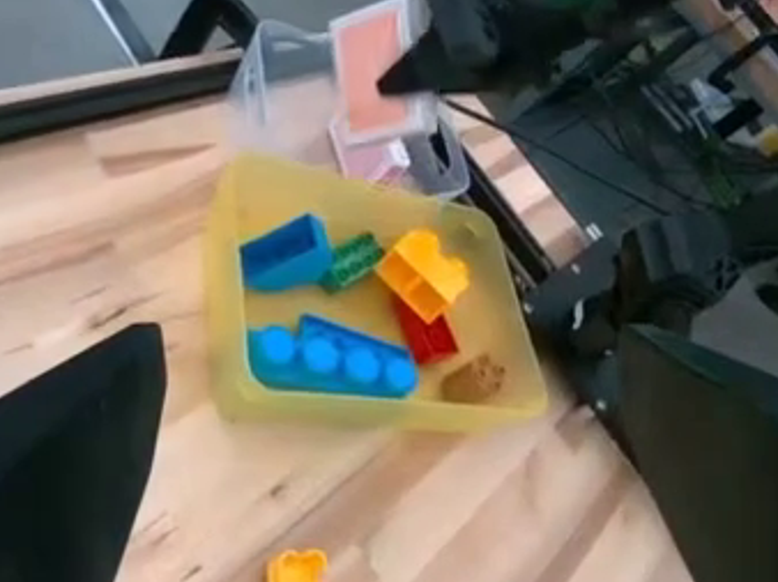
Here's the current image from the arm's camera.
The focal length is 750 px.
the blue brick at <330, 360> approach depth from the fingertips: 338 mm
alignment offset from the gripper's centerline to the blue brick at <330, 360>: left 12 mm, then down 192 mm
